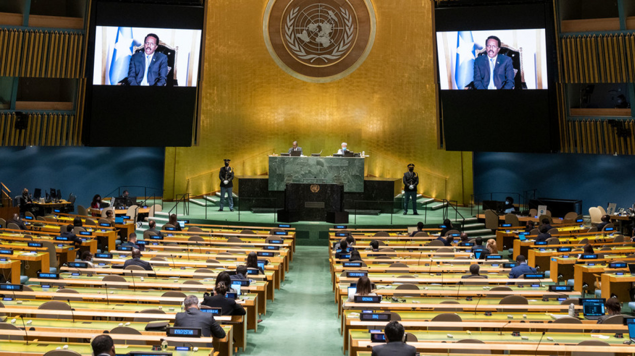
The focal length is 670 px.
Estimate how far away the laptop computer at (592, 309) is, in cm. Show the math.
Opposite edges: (579, 301), (605, 301)
True size ≈ 32.1 cm
Size in the image = 605 − 579 = 26 px
Depth = focal length × true size / size in the image = 670 × 32.1 / 26 = 827.2 cm
